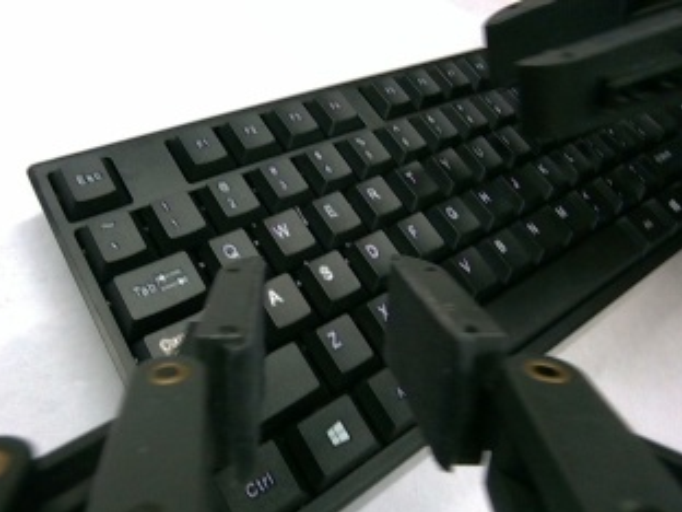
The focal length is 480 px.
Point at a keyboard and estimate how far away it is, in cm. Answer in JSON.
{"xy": [377, 169], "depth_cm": 17.3}
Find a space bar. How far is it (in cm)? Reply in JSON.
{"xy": [527, 309], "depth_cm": 15.9}
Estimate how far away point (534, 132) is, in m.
0.139
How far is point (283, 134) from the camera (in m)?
0.171
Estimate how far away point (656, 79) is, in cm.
12.2
